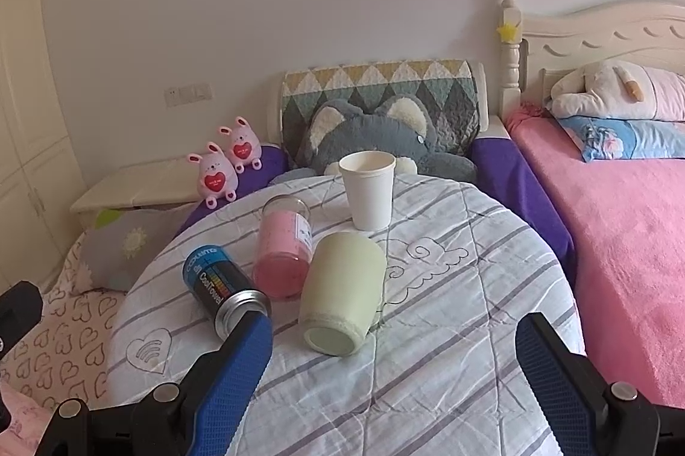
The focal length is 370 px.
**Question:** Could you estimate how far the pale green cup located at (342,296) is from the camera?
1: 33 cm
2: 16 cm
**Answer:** 1

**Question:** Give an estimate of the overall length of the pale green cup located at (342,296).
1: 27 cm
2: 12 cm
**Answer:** 2

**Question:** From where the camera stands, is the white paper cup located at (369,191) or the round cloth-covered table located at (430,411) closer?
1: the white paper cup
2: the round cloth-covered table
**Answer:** 2

